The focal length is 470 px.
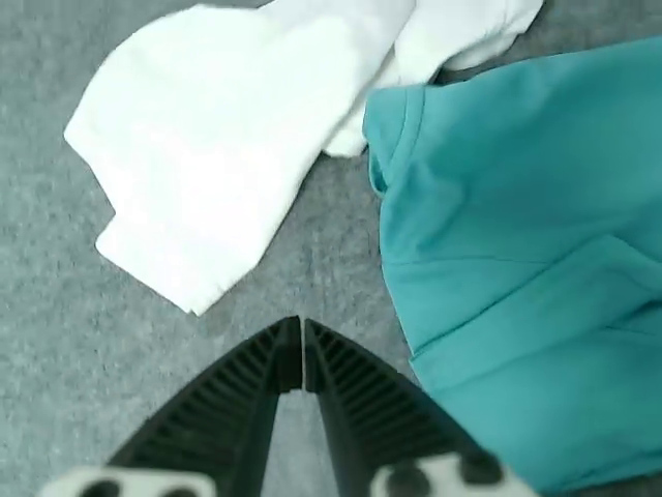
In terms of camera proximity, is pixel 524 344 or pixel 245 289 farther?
pixel 245 289

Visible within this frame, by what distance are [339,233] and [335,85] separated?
80mm

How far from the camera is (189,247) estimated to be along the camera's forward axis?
10.90 inches

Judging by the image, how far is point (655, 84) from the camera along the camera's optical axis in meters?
0.230

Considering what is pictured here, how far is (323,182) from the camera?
27.2 centimetres

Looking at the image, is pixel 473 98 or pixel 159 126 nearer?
pixel 473 98

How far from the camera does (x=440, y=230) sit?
24.1cm

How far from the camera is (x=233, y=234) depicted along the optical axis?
27.3 centimetres

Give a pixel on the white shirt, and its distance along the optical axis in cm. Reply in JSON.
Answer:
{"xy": [218, 145], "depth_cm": 26.3}

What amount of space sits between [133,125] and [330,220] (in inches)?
5.15

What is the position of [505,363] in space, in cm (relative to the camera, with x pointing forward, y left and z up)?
(24.0, -9.0, -5.8)

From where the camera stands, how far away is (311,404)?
26.0 centimetres

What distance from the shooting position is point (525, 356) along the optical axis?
0.238 metres

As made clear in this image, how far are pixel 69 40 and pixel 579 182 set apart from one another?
13.28 inches

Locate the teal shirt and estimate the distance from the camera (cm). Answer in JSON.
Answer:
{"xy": [517, 229], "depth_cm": 23.8}

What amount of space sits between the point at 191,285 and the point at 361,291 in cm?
10.1

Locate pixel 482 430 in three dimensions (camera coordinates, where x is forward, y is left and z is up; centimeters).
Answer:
(23.8, -7.8, -9.2)

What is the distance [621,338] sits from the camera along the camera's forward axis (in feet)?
0.746
